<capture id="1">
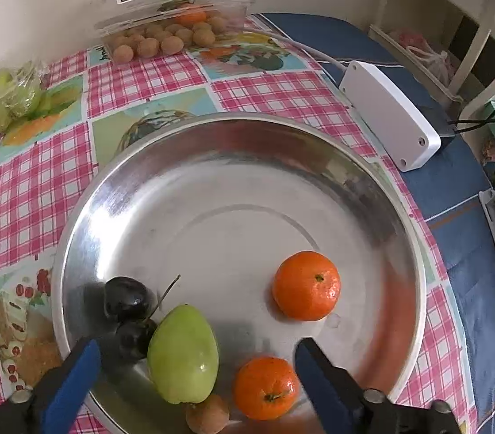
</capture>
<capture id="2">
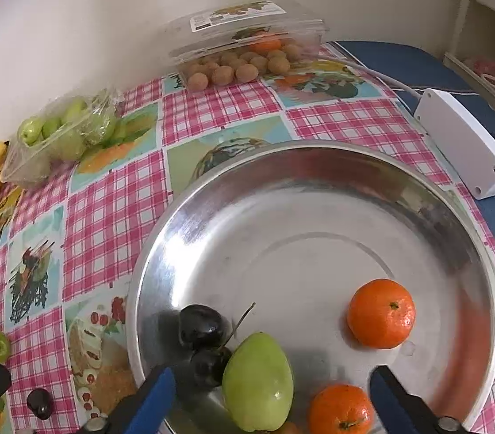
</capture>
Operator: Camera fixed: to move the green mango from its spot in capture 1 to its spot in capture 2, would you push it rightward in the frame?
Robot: yes
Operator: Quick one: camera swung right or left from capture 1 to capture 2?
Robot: left
